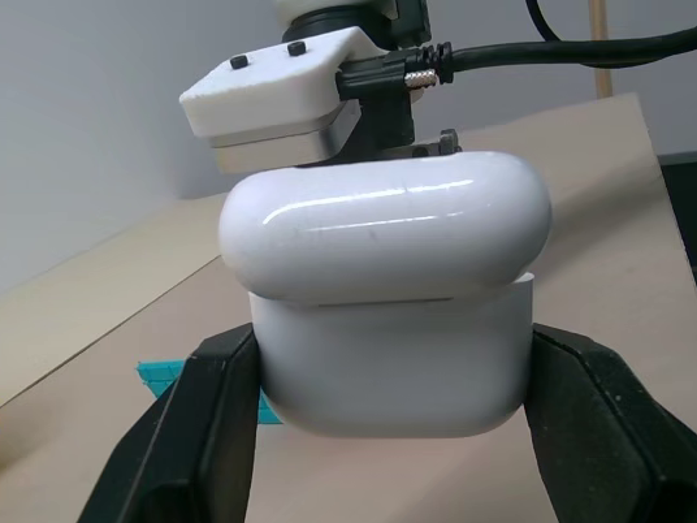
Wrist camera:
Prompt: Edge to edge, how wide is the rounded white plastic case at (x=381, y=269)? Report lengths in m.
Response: 0.046

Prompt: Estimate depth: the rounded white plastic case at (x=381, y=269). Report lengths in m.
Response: 0.072

